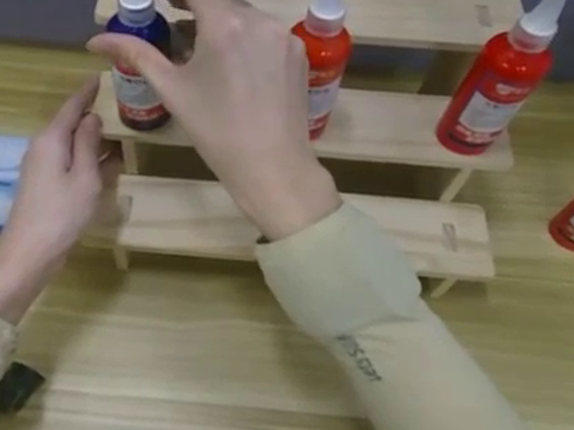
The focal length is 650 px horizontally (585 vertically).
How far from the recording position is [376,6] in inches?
18.02

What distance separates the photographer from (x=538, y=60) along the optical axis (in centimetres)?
38.7

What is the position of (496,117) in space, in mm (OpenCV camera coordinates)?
(131, -69, 422)

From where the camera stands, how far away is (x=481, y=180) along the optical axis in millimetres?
587

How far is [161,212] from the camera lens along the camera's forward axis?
480 mm

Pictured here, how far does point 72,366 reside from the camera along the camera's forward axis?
1.506ft

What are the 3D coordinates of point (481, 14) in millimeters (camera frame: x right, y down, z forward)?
(135, -157, 459)

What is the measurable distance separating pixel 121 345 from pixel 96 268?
6.9cm

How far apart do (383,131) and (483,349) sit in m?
0.19

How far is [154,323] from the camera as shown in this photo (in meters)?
0.49

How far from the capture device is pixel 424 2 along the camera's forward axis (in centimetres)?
46.2

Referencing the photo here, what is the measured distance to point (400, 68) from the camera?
0.67 meters

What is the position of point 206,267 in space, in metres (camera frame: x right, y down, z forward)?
(-0.063, 0.045, 0.509)

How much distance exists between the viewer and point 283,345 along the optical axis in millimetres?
491

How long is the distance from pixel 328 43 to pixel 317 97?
0.129 ft
